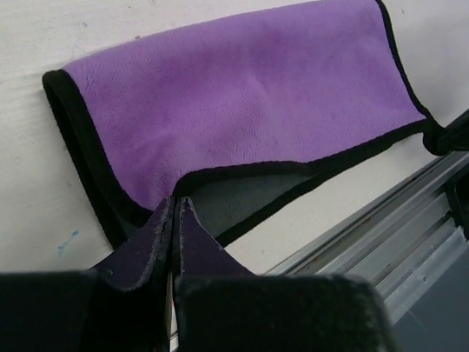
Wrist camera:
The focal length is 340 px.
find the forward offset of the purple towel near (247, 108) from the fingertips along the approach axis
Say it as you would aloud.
ninety-six millimetres
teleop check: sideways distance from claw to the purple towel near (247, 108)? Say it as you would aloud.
forty-four millimetres right
